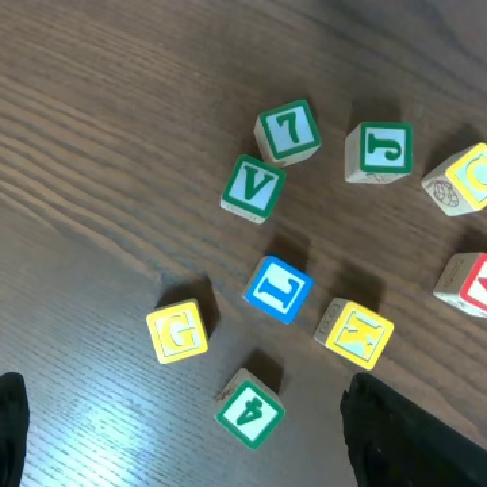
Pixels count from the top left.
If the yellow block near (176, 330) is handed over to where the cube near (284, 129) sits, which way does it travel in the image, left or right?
right

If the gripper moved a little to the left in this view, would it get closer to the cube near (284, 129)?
no

